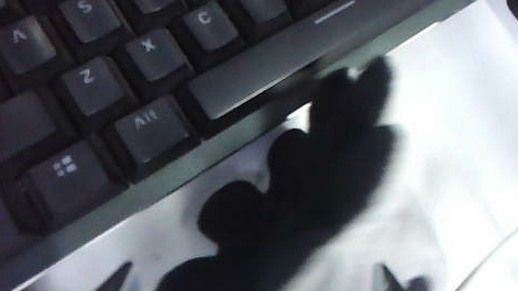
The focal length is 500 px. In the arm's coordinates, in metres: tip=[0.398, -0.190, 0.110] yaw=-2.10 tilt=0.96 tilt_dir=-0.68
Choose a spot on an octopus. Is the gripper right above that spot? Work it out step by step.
Octopus: at (305, 213)
Going straight down, the gripper lands at: (219, 285)
Gap right in the picture ~ 0.028 m
Gap up in the picture ~ 0.025 m
Picture right, in the arm's axes = (cos(yaw), sin(yaw)) = (cos(-2.10), sin(-2.10)) = (-0.505, -0.863)
Picture up, in the arm's axes = (-sin(yaw), cos(yaw)) = (0.863, -0.505)
Move = gap right * picture right + gap up * picture up = 0.028 * (-0.505, -0.863) + 0.025 * (0.863, -0.505) = (0.007, -0.037) m
Goal = tip + move = (0.398, -0.190) + (0.007, -0.037) = (0.405, -0.227) m
Length of the move = sqrt(0.007**2 + (-0.037)**2) = 0.038 m
Lined up (within 0.02 m)? 0.038 >= 0.02, so no
